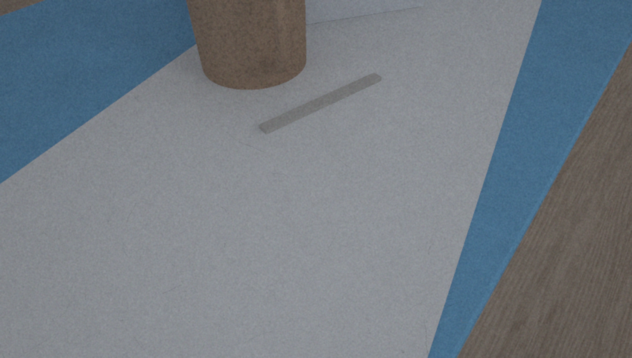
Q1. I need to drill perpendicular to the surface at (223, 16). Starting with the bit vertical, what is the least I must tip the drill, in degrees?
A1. 89°

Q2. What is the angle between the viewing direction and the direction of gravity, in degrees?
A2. 46°

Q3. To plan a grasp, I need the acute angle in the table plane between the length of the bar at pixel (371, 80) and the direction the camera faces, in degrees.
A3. 54°

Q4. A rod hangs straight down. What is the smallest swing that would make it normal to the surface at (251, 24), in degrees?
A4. 89°

